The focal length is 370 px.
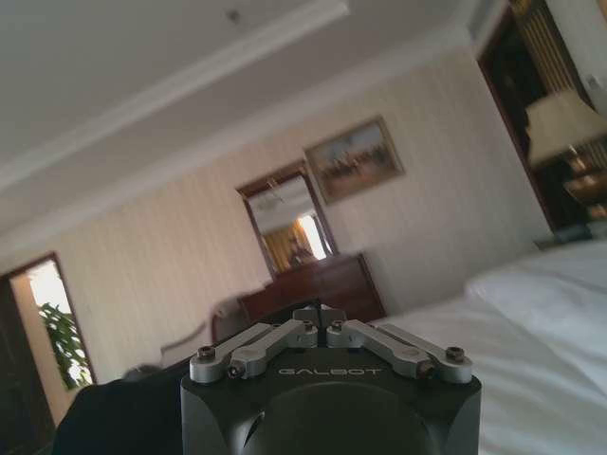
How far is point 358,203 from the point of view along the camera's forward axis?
3455 mm

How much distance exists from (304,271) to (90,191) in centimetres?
250.1

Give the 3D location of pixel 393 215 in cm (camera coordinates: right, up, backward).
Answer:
(84.7, 13.4, -339.0)

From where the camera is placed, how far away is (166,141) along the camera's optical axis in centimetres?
342.4

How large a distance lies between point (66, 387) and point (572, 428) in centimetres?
530.1

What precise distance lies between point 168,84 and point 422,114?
2174mm

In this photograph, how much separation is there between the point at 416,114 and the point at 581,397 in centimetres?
314.1

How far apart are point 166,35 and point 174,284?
2376 mm

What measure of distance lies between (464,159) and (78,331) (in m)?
4.295

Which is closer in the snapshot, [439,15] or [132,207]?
[439,15]

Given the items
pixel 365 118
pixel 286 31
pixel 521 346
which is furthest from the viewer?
pixel 365 118

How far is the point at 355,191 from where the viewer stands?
3.460 m

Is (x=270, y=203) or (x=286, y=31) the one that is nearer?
(x=286, y=31)

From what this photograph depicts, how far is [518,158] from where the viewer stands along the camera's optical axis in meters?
3.176

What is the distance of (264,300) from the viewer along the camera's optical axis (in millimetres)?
3164

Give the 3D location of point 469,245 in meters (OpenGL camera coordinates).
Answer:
(1.479, -0.137, -3.246)

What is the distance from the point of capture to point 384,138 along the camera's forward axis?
3412 millimetres

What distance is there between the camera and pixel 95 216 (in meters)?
4.004

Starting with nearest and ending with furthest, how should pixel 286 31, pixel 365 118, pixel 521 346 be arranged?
pixel 521 346 → pixel 286 31 → pixel 365 118

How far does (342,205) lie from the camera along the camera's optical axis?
348.3 centimetres

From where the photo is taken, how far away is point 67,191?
3689 mm

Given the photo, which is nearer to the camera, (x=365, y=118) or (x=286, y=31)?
(x=286, y=31)

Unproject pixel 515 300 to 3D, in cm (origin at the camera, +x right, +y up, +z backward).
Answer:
(61.1, -20.1, -104.8)
